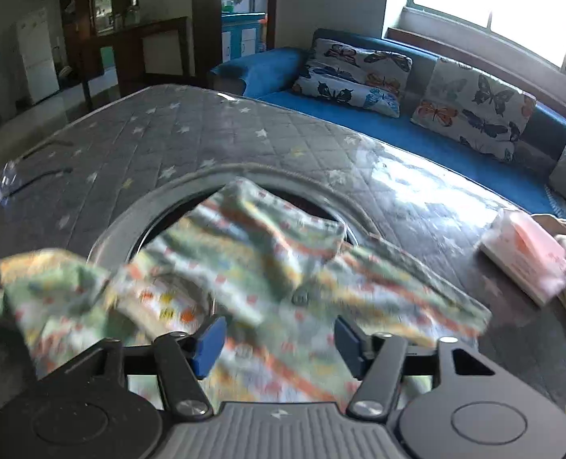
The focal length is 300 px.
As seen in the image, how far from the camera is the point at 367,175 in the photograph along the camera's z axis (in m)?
0.411

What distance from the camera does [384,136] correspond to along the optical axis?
4.200 ft

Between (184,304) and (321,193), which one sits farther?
(321,193)

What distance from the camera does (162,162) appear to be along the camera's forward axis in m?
0.411

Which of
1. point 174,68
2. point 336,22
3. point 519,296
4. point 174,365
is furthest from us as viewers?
point 174,68

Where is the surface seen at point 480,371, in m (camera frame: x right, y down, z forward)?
(0.055, 0.038, 0.062)

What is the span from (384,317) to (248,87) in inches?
54.36

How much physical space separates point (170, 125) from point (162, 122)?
2.5 centimetres

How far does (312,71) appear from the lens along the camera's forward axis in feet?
5.215

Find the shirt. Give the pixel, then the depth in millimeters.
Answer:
(279, 268), 279 millimeters

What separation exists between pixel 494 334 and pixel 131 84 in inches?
137.47

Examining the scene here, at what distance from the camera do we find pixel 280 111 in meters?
0.555

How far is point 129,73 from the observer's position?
8.382 feet

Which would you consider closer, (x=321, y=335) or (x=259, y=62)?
(x=321, y=335)

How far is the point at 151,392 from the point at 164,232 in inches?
6.83

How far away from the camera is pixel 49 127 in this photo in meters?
2.676

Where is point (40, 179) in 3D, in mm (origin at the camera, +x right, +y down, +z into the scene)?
(-419, -96, 386)

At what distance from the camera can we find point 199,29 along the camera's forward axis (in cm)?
234.2
